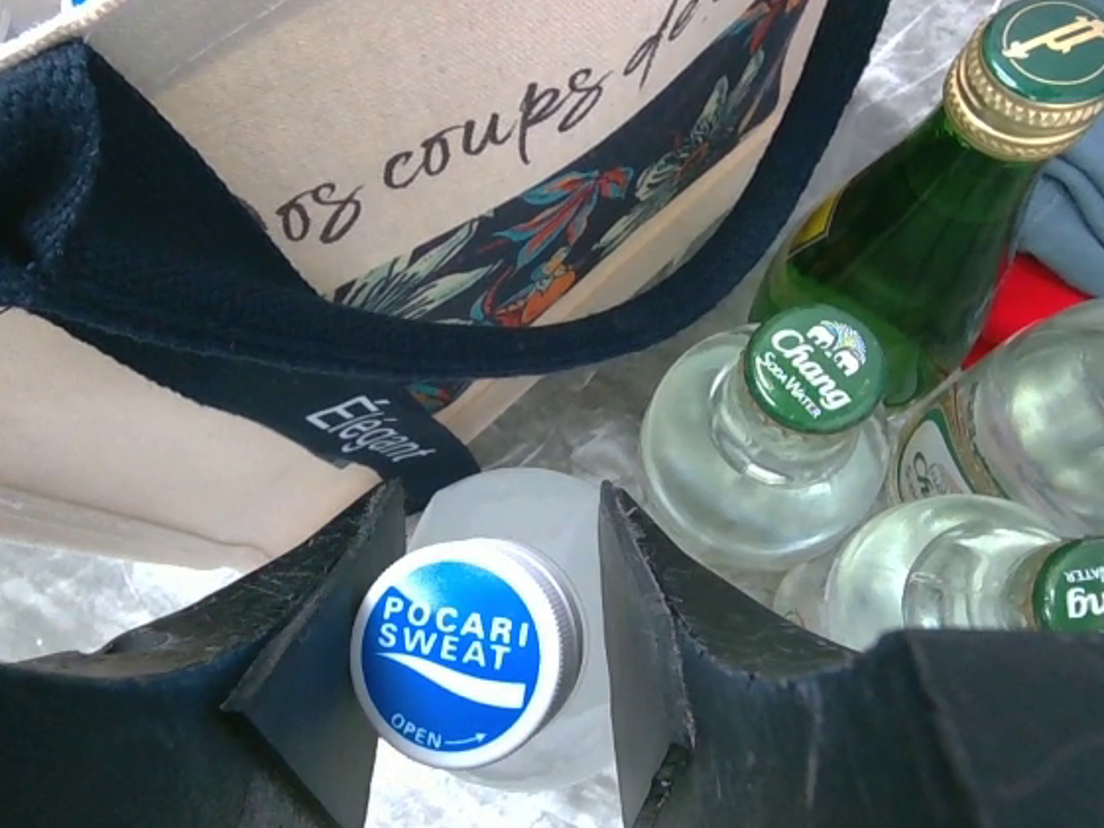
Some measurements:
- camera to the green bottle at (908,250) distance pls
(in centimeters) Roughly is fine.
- Approximately 19 centimeters.
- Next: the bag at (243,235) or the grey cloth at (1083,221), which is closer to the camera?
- The bag, I think.
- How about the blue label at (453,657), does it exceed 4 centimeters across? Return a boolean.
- false
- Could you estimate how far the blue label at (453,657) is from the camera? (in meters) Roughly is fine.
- 0.10 meters, roughly.
